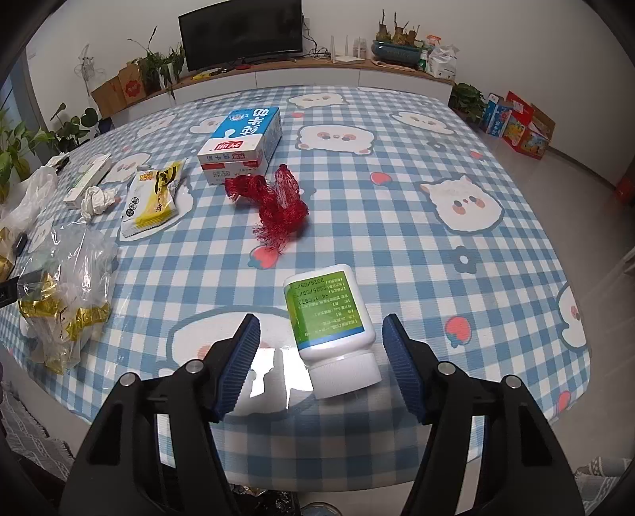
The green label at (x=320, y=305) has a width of 3.4 cm.
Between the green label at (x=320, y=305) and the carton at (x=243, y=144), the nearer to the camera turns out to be the green label.
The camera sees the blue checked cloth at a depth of 25.2 cm.
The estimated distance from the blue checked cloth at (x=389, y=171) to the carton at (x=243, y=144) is 15.6 cm.
